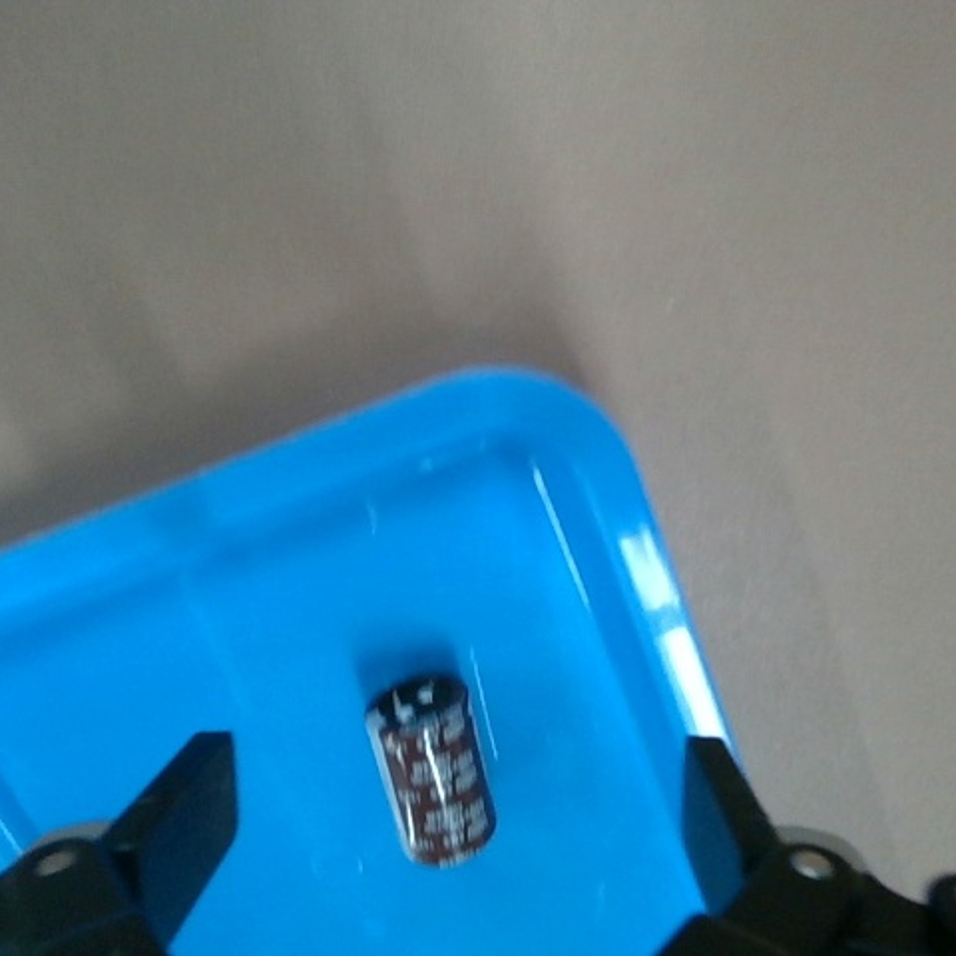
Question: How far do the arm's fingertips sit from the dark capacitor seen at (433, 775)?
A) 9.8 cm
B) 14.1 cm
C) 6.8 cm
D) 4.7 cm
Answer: D

